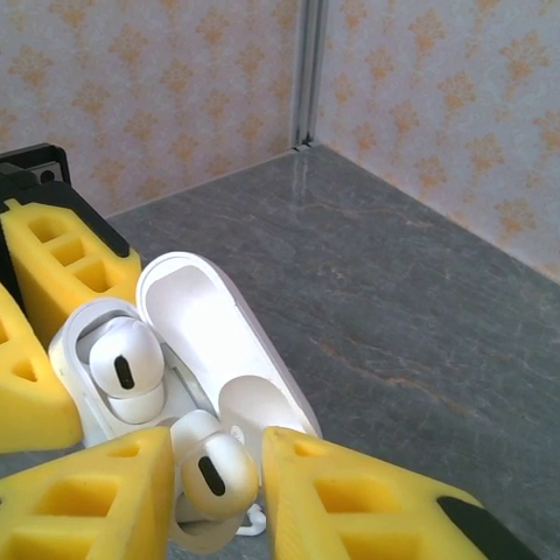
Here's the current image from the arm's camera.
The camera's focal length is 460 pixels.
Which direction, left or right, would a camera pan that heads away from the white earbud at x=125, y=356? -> right
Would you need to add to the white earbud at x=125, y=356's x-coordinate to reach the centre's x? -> yes
